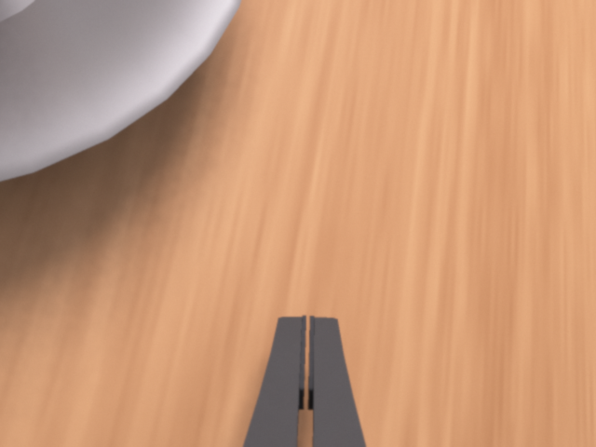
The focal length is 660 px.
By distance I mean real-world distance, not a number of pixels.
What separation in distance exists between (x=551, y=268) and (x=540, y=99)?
0.177ft

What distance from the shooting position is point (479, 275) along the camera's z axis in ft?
0.555

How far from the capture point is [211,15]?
0.140m

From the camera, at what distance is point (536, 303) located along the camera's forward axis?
0.173 meters

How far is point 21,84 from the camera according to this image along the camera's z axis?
0.127 meters

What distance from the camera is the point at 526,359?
0.546 feet

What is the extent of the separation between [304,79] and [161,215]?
5.3 centimetres

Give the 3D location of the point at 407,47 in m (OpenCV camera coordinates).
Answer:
(0.031, -0.049, 0.184)

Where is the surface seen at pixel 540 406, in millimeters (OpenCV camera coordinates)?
(60, 46, 164)

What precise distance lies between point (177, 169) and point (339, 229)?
4.0cm

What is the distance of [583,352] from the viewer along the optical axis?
0.572ft

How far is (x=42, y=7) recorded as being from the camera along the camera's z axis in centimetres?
14.1

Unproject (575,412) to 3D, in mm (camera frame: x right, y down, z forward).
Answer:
(71, 48, 167)

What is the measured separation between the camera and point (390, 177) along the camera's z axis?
0.168 metres

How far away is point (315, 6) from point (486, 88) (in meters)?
0.056

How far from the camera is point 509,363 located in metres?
0.164
